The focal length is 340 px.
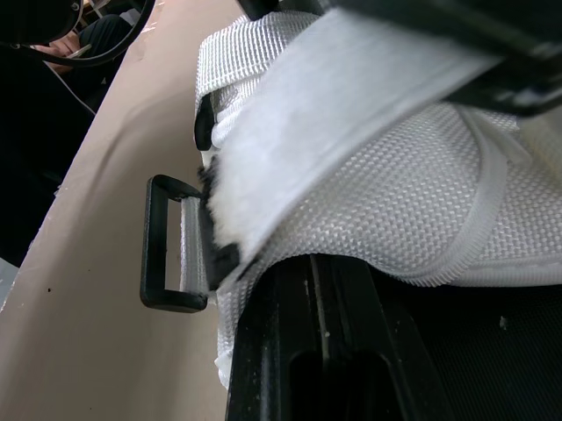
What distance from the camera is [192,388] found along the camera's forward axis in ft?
0.39

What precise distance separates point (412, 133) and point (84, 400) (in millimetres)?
145

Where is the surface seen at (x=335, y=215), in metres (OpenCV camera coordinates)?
(0.010, 0.000, 0.063)

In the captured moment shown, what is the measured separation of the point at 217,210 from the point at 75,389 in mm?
120

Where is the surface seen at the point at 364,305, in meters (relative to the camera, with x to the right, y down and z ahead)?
(0.015, 0.017, 0.062)

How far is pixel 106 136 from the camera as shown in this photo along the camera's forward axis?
0.27 meters

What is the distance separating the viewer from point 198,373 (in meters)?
0.12

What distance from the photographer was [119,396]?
12.4 centimetres

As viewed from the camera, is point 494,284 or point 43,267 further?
point 43,267

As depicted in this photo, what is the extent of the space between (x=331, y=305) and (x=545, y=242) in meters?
0.05

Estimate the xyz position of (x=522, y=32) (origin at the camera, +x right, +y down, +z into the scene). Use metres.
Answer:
(0.032, -0.024, 0.045)

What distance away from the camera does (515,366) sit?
0.265 feet

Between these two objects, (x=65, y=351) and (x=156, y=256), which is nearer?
(x=156, y=256)

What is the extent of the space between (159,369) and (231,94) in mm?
102

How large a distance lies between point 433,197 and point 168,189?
7.4 cm

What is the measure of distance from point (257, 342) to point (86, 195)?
0.21 m

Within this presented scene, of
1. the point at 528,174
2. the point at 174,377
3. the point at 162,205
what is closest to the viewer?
the point at 528,174

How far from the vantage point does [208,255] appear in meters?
0.06

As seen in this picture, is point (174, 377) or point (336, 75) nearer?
point (336, 75)

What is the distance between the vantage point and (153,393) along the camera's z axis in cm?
12.1

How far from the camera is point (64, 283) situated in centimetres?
17.4

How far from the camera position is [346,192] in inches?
2.48

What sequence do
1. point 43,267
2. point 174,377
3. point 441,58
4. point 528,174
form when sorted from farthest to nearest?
point 43,267
point 174,377
point 528,174
point 441,58
